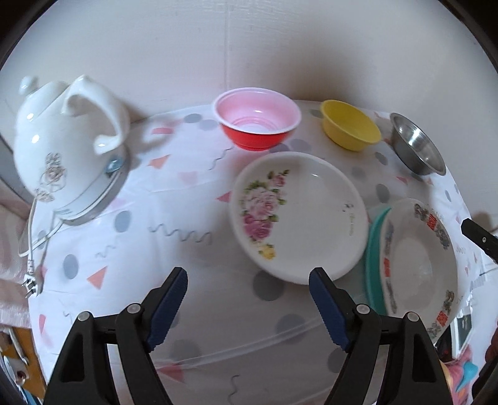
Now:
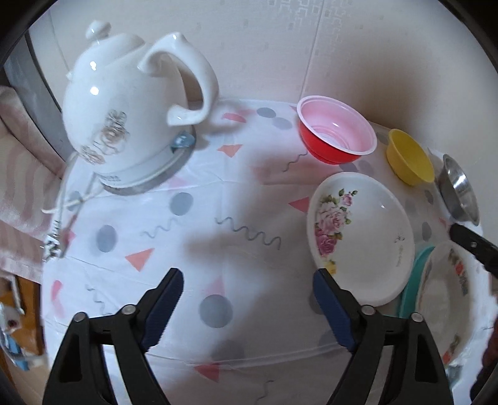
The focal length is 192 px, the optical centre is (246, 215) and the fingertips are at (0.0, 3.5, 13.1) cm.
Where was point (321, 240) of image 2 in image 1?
[253, 226]
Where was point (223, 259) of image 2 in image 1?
[161, 263]
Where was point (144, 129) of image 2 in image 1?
[78, 163]
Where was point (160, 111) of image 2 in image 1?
[88, 143]
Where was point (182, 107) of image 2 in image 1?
[106, 135]
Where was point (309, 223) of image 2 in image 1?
[234, 212]
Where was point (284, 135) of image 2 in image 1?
[210, 135]
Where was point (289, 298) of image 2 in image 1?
[231, 290]
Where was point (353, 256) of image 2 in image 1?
[294, 235]
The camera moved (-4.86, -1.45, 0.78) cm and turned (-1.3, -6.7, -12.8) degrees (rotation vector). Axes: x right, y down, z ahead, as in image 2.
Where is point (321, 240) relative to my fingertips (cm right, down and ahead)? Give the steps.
Match in image 1: (253, 226)
Lens distortion: too large to triangulate
Estimated depth ≈ 18.5 cm
Right of the camera ≈ 7.7 cm
Down from the camera ≈ 2.5 cm
From the fingertips = (right, down, depth) − fingertips = (7.7, 2.5, 18.5) − (0.0, 3.5, 13.1) = (7.7, -1.0, 5.4) cm
Between the fingers? no
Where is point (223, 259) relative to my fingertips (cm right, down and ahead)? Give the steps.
Match in image 1: (161, 263)
Lens distortion: too large to triangulate
Estimated depth ≈ 17.5 cm
Right of the camera = (x − centre x) × depth / focal length = (223 − 246) × 17.5 / 192 = -2.1 cm
Down from the camera = (y − centre y) × depth / focal length = (259 − 215) × 17.5 / 192 = 4.0 cm
From the fingertips = (right, down, depth) − fingertips = (-2.1, 4.0, 17.5) − (0.0, 3.5, 13.1) = (-2.1, 0.5, 4.4) cm
Between the fingers? no
